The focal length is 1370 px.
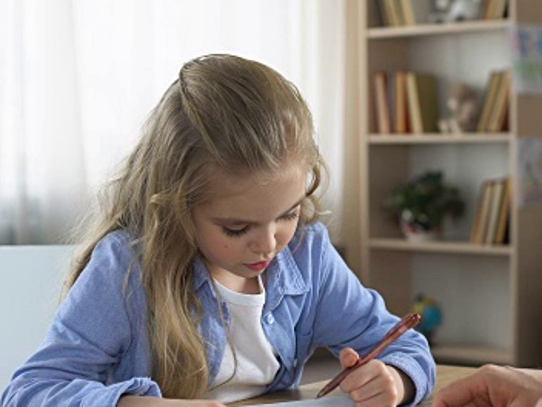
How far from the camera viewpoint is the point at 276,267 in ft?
6.48

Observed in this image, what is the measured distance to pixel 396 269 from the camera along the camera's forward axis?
221 inches

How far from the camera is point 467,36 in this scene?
17.8ft

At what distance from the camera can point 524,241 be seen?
508 cm

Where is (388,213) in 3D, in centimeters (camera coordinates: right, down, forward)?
(48, 4, 558)

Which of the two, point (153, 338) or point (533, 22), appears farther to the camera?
point (533, 22)

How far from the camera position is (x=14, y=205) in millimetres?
4360

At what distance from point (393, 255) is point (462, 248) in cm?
48

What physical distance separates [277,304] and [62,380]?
390 mm

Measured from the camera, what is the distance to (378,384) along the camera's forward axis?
5.40 ft

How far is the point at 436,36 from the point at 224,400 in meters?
3.90

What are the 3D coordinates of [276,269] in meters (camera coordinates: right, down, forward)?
(0.01, 0.09, 1.97)

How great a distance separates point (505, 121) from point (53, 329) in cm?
359

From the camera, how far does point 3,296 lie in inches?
85.6

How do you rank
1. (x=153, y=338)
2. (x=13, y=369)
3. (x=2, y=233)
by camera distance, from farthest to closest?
(x=2, y=233) → (x=13, y=369) → (x=153, y=338)

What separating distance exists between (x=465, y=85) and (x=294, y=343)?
340 cm

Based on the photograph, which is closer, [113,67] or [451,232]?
[113,67]

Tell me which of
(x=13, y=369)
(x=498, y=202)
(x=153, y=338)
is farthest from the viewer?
(x=498, y=202)

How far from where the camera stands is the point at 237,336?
74.8 inches

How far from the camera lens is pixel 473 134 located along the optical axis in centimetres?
510

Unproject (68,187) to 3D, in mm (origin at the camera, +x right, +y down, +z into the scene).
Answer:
(-659, -52, 4498)

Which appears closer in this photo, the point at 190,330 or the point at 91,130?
the point at 190,330

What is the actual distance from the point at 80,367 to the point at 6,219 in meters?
2.71
